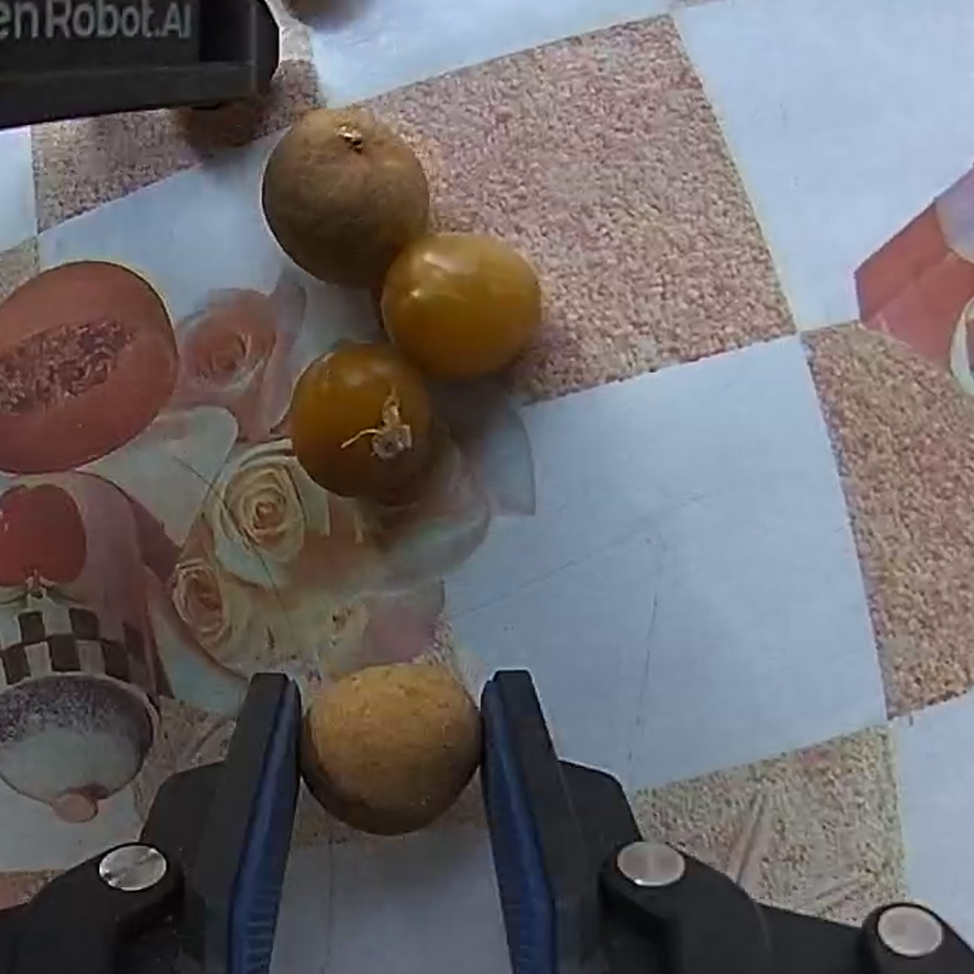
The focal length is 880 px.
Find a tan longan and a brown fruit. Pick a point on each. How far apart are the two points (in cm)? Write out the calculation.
Tan longan: pixel (390, 745), depth ≈ 10.5 cm
Brown fruit: pixel (347, 198), depth ≈ 12.5 cm
Difference across the image ≈ 7.5 cm
Depth difference = 12.5 - 10.5 = 2.0 cm
Distance = √(difference across the image² + depth difference²) = √(7.5² + 2.0²) = 7.8 cm
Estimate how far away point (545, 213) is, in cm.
14.0
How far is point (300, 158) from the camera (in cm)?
12.6
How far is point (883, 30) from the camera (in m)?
0.125
